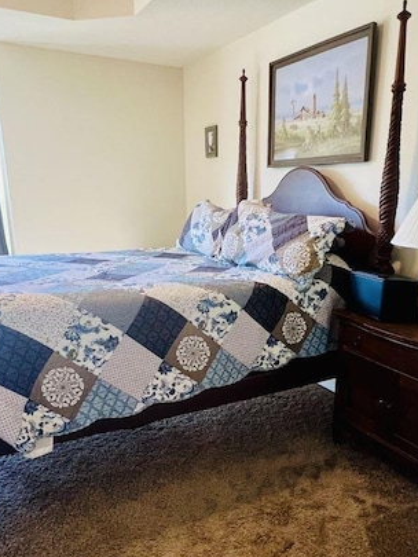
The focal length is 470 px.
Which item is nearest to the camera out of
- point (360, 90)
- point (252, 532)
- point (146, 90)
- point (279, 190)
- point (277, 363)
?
point (252, 532)

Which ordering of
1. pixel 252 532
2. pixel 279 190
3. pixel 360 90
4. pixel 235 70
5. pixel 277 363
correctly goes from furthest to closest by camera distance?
pixel 235 70
pixel 279 190
pixel 360 90
pixel 277 363
pixel 252 532

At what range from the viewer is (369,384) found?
2065 mm

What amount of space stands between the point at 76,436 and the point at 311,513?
1.00 metres

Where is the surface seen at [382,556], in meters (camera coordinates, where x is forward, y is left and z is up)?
(1.53, -0.62, -0.99)

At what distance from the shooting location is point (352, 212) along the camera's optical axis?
271cm

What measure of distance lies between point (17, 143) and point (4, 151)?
123mm

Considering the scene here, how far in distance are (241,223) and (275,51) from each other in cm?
128

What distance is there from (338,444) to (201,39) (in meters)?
3.16

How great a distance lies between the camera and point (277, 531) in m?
1.69

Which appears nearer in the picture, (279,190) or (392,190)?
(392,190)

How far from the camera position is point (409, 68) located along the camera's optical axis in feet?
8.02

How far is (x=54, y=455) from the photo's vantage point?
2248mm

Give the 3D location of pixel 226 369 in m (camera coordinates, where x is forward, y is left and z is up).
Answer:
(2.13, -0.09, -0.43)

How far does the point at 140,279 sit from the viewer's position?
2.41 meters

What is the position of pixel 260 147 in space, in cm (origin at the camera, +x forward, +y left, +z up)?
(365, -40, 94)

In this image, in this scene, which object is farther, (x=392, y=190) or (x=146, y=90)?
(x=146, y=90)

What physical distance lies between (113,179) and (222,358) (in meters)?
2.98

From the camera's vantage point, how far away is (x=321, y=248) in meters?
2.37

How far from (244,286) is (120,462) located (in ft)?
3.32

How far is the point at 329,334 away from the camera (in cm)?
239

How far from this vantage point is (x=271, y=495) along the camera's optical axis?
6.23ft
